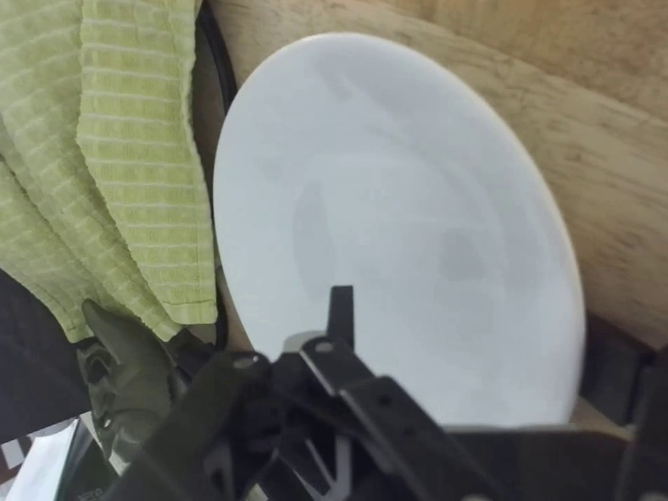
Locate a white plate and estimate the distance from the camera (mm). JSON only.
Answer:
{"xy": [404, 229], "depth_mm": 178}

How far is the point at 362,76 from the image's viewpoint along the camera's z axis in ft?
0.519

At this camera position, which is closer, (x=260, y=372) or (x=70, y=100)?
(x=260, y=372)

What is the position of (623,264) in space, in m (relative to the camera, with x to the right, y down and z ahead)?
(0.081, 0.004, 0.140)

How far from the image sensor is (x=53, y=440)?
47.93 inches

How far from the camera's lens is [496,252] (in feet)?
0.494

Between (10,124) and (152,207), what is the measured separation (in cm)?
8.4

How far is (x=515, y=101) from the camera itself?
0.483 ft

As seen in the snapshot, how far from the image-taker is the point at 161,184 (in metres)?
0.251

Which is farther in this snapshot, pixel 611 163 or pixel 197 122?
pixel 197 122

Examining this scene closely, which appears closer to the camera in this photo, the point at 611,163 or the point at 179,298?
the point at 611,163

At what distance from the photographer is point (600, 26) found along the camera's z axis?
0.126 meters

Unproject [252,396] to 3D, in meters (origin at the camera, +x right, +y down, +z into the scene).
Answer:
(-0.017, 0.030, 0.106)

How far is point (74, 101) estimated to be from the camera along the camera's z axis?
0.269 m

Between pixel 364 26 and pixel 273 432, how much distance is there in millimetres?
137

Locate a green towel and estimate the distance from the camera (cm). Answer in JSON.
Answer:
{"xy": [132, 161], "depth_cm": 24.6}

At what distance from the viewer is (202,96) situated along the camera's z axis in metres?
0.255

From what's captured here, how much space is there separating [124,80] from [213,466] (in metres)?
0.203

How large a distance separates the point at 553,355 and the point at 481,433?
56 millimetres
